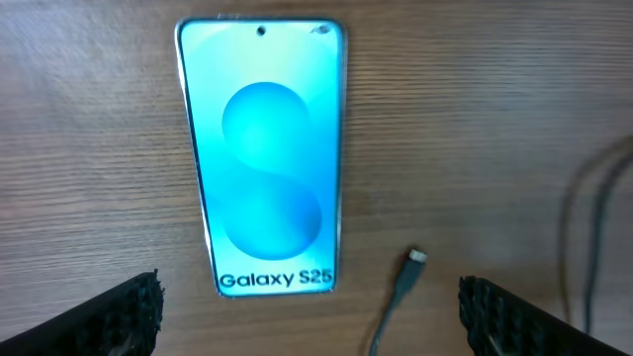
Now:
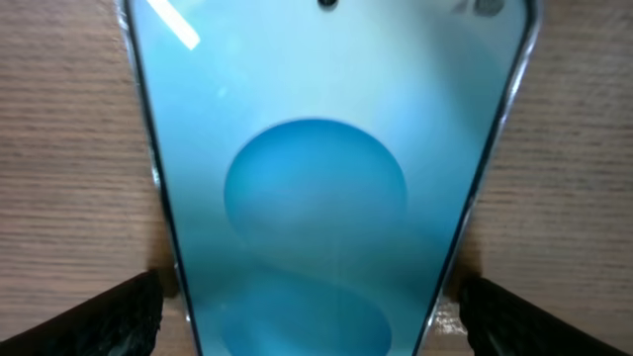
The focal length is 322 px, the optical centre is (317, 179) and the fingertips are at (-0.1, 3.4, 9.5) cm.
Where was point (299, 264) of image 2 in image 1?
[266, 168]
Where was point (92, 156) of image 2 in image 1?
[150, 116]
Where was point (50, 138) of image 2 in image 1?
[129, 107]
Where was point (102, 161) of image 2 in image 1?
[155, 118]
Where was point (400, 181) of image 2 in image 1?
[304, 108]
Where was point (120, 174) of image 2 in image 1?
[164, 125]
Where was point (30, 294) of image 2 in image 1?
[103, 213]
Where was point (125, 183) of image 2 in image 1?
[167, 130]
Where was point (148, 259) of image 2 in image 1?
[178, 179]
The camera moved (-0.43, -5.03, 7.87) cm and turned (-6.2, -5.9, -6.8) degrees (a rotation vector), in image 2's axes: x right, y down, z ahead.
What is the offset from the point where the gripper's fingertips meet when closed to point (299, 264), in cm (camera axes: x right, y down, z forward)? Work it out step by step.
Match in image 1: (266, 168)
Lens distortion: small
Without the rotation = (266, 168) rotated by (6.2, 5.9, 6.8) degrees = (303, 129)
Shift in y = 129 − 264 = -135 px
Pixels from centre = 129 − 179 = -50 px
Depth = (focal length × move down − pixels from centre × move ahead) ÷ shift = (322 × (-5.03) − (-50) × 7.87) ÷ (-135) = (-1619.66 − (-393.5)) ÷ (-135) = -1226.16 ÷ (-135) = 9.1 cm
Right of the camera = (x − centre x) × depth ÷ focal length = (299 − 317) × 9.1 ÷ 322 = -0.5 cm
Down from the camera = (y − centre y) × depth ÷ focal length = (264 − 179) × 9.1 ÷ 322 = 2.4 cm
Offset = (right, down, depth) − fingertips = (-0.5, 2.4, 9.1) − (-0.1, 3.4, 9.5) = (-0.4, -1.0, -0.4) cm
Is that point where the fingertips would close? maybe
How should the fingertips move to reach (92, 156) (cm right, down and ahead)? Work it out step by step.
Match in image 1: (150, 116)
Lens distortion: small
Without the rotation = (150, 116) rotated by (6.2, 5.9, 6.8) degrees = (196, 65)
Shift in x = 196 − 92 = 104 px
Pixels from centre = 196 − 317 = -121 px
Depth = (focal length × move right − pixels from centre × move ahead) ÷ shift = (322 × (-0.43) − (-121) × 7.87) ÷ 104 = (-138.46 − (-952.27)) ÷ 104 = 813.81 ÷ 104 = 7.8 cm
Right of the camera = (x − centre x) × depth ÷ focal length = (92 − 317) × 7.8 ÷ 322 = -5.5 cm
Down from the camera = (y − centre y) × depth ÷ focal length = (156 − 179) × 7.8 ÷ 322 = -0.6 cm
Offset = (right, down, depth) − fingertips = (-5.5, -0.6, 7.8) − (-0.1, 3.4, 9.5) = (-5.4, -4.0, -1.7) cm
Is that point where the fingertips would close? no
